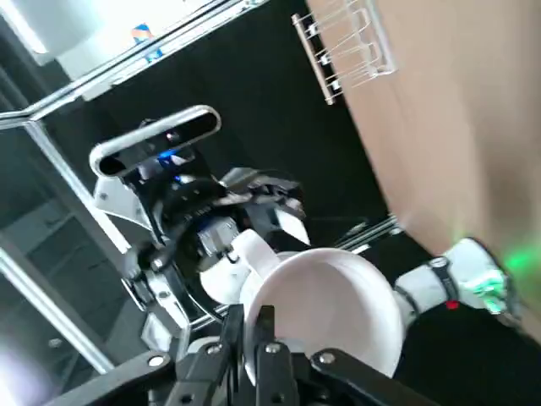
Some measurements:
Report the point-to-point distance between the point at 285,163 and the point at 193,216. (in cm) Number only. 121.7
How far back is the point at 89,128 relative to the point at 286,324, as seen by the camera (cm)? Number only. 114.1
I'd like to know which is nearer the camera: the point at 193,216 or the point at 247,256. point at 247,256
